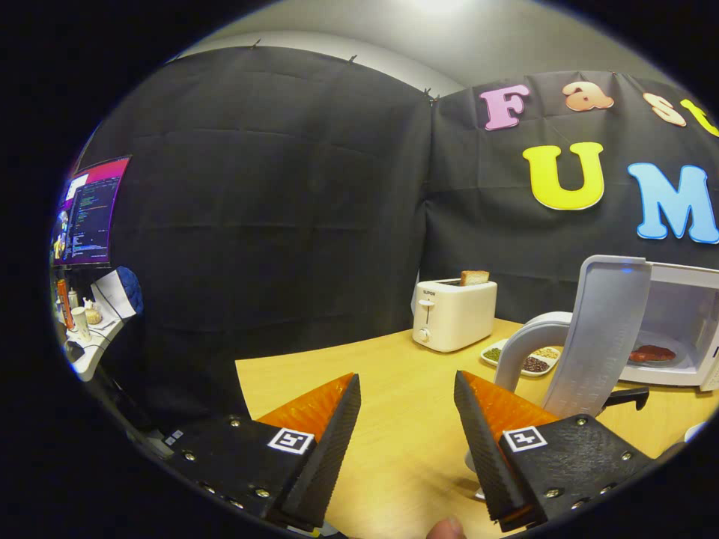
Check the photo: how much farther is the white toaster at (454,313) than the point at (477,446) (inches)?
16.0

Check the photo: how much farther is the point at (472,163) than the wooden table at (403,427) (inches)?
24.8

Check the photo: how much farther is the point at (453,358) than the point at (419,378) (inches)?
2.9

